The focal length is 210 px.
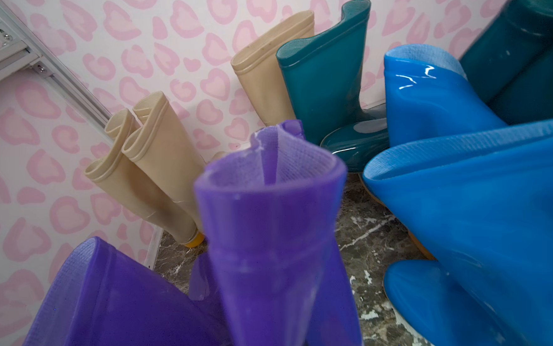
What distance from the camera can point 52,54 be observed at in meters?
0.438

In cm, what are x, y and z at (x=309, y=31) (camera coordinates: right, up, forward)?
(5.6, 22.6, 36.7)

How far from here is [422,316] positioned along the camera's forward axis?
10.36 inches

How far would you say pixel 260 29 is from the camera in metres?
0.464

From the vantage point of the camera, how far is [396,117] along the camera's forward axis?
9.19 inches

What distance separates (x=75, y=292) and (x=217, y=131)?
1.654ft

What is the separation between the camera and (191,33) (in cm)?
45.2

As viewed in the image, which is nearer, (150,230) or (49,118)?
(49,118)

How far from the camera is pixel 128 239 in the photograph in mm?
525

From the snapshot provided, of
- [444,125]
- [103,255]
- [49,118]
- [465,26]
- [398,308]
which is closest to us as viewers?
[103,255]

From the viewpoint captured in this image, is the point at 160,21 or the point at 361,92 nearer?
the point at 160,21

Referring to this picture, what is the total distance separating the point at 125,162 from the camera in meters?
0.291

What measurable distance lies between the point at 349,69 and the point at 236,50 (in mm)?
272

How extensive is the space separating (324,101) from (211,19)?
0.965 ft

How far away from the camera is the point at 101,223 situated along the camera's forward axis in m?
0.470

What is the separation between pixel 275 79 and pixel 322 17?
0.215 meters

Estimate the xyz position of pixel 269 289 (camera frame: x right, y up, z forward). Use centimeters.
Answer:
(-0.3, -3.7, 7.1)

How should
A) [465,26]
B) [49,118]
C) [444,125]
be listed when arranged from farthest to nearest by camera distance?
[465,26], [49,118], [444,125]

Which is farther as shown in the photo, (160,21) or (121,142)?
(160,21)

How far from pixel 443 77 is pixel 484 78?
0.033 m

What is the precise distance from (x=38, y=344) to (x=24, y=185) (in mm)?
376

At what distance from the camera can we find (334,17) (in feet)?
1.543

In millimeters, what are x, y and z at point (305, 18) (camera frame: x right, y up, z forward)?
(48, 239, 355)
